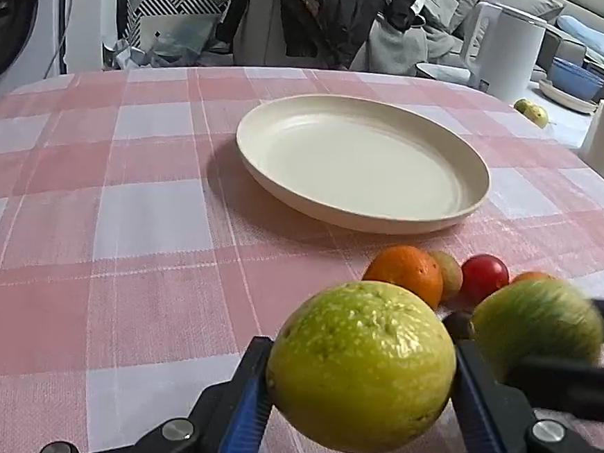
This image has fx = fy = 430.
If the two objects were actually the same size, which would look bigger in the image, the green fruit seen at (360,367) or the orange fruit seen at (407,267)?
The green fruit.

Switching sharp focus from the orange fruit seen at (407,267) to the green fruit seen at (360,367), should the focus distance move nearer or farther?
Nearer.

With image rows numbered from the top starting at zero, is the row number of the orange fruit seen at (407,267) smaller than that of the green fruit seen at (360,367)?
Yes.

